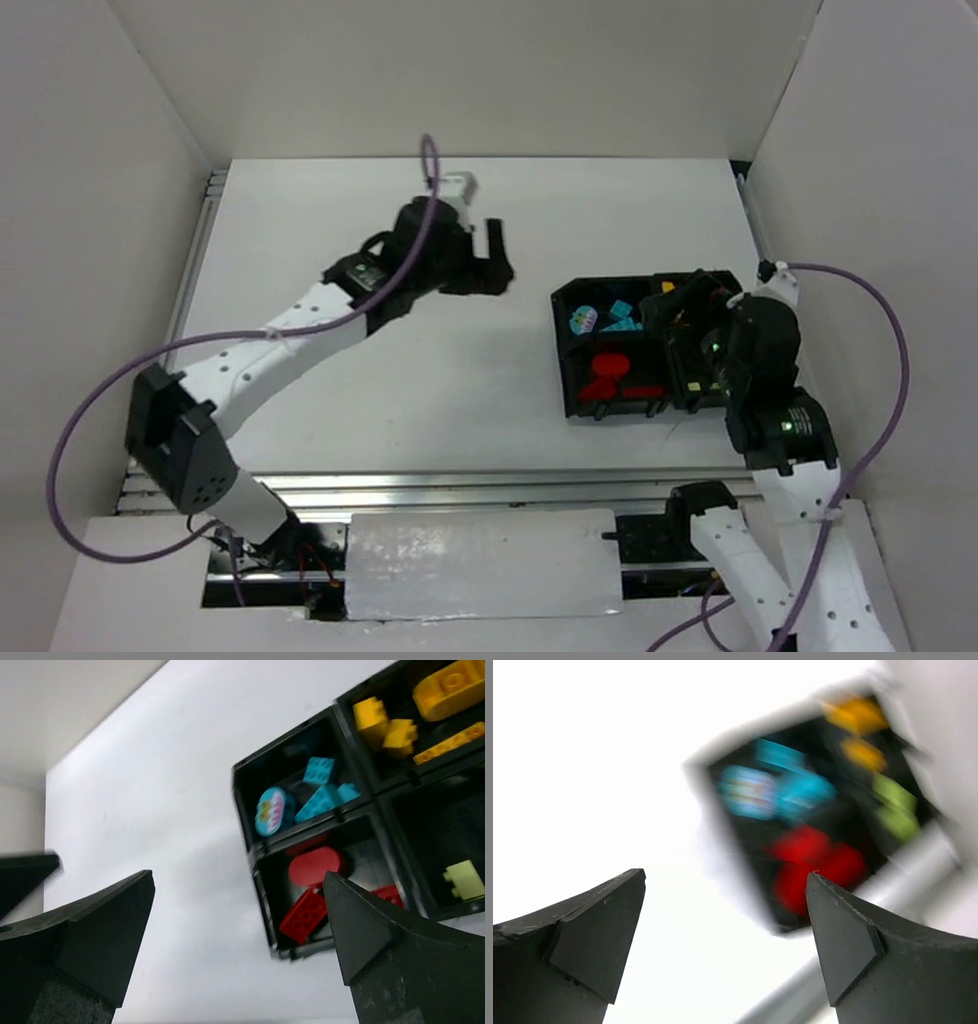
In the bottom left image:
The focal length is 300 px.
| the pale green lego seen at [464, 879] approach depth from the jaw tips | 6.3 centimeters |
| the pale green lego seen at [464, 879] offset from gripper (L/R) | 19.9 centimeters to the right |
